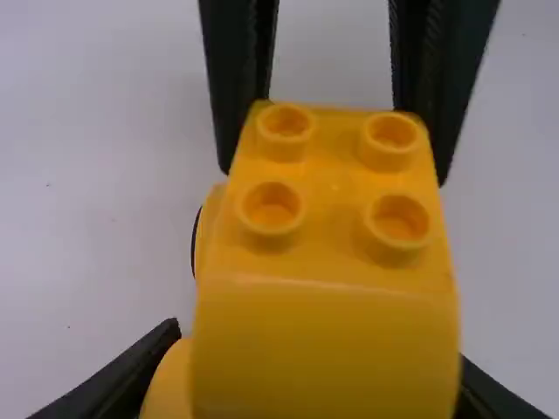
Is the camera more than 10 cm away from point (168,362)? Reply YES or NO.
NO.
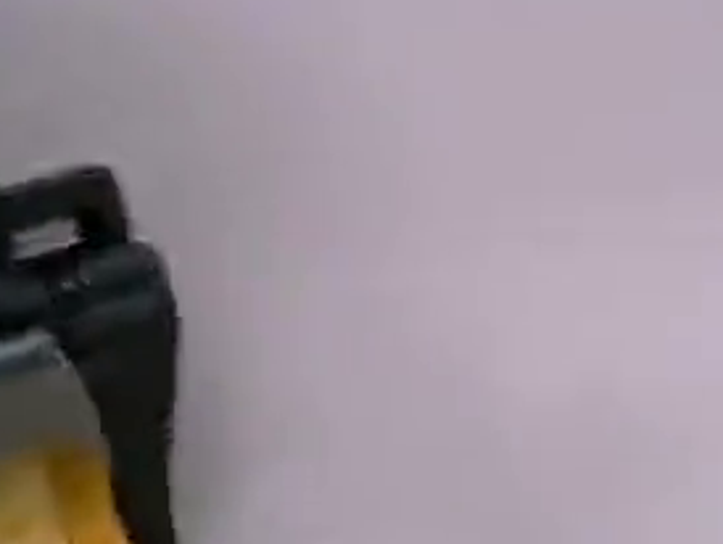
Is the camera more than 18 cm away from point (468,434)? Reply YES or NO.
YES.
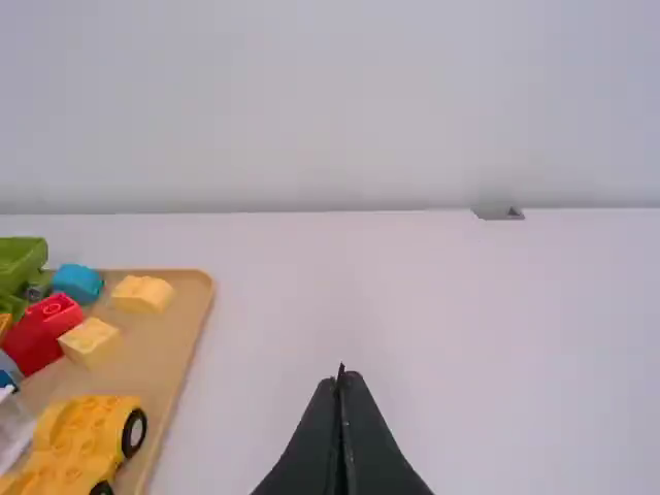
Is the camera more than 80 cm away from point (405,164)? Reply YES or NO.
NO.
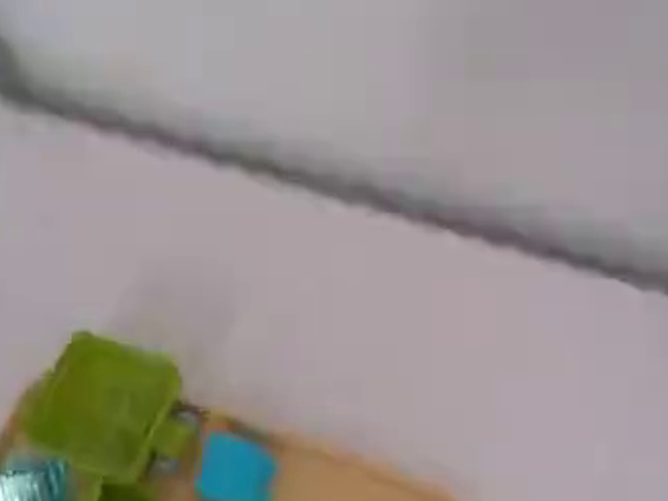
Is the camera more than 100 cm away from point (450,109)? Reply YES or NO.
NO.
